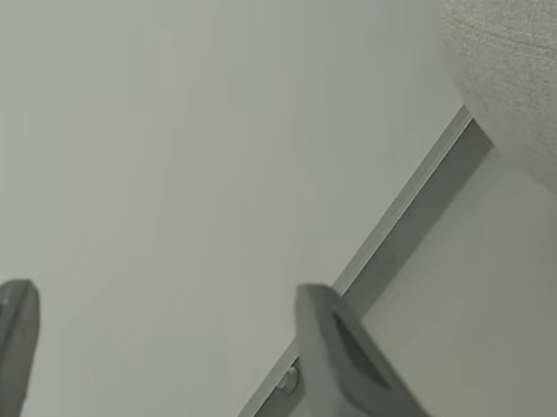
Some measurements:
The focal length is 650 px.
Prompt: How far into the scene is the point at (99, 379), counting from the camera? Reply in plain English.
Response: The camera sees the point at (99, 379) at a depth of 73.2 cm.

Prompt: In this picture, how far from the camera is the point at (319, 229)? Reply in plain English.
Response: The depth of the point at (319, 229) is 74.0 cm.

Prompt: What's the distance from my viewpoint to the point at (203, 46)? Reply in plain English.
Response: In camera coordinates, the point at (203, 46) has a depth of 61.9 cm.

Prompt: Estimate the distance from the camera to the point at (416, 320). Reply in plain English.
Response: The distance between the lens and the point at (416, 320) is 76.5 cm.

